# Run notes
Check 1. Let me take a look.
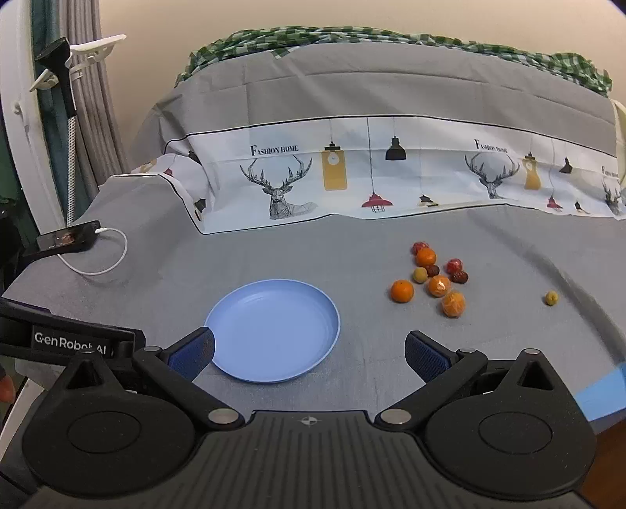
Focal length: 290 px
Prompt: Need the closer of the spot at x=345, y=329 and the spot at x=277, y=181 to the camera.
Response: The spot at x=345, y=329

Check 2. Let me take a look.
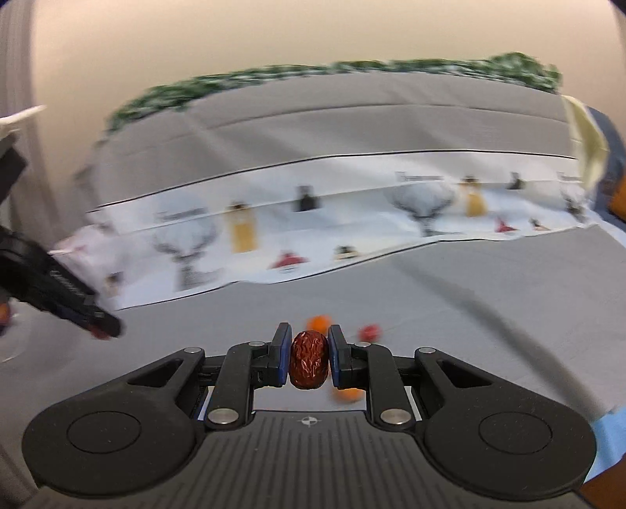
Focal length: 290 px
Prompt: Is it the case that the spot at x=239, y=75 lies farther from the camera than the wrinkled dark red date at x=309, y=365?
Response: Yep

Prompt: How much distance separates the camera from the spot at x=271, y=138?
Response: About 64.2 cm

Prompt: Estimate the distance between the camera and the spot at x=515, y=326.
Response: About 37.3 cm

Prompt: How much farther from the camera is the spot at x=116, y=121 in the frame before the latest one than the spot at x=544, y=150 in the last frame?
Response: 23.8 cm

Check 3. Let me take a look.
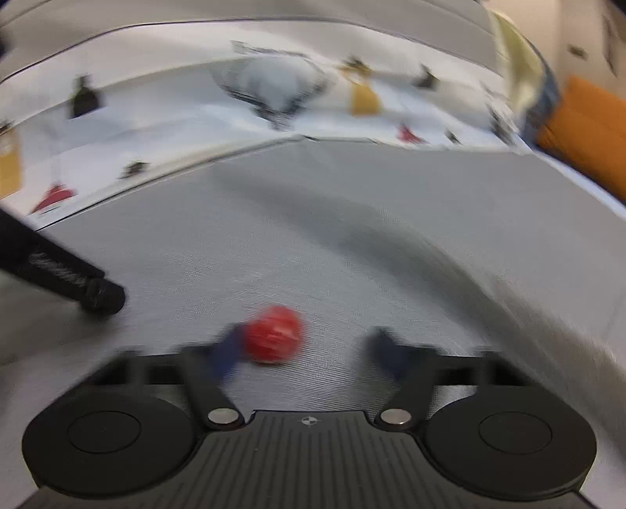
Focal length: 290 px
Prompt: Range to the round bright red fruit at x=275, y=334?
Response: About 13.7 cm

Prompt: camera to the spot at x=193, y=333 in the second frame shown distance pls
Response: About 49.6 cm

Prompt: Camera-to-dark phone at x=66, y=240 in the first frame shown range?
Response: About 35.3 cm

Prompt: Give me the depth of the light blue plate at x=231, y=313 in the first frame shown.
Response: About 44.6 cm

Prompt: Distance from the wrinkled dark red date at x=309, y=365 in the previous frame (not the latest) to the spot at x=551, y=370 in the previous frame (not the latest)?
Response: About 39.7 cm

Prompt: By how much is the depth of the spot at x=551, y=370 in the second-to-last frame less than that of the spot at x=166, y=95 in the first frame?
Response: 39.5 cm

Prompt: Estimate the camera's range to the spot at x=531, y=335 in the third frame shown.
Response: About 13.7 cm

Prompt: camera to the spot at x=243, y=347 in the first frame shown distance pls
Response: About 39.7 cm

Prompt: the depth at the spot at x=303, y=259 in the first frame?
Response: About 57.1 cm

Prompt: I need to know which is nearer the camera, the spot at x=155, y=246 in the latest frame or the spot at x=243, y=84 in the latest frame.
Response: The spot at x=155, y=246 in the latest frame

